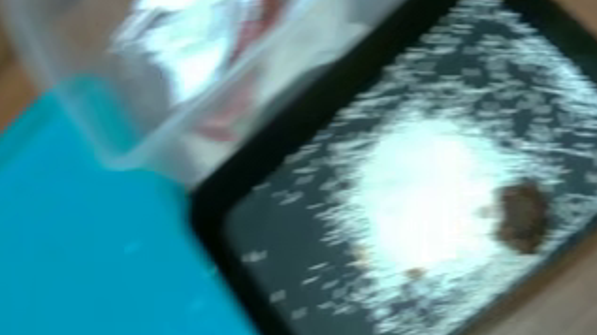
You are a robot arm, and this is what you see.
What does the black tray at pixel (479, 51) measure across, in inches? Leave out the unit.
7.3
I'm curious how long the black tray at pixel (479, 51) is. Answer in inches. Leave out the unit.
10.9
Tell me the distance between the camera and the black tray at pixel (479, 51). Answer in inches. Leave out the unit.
16.1
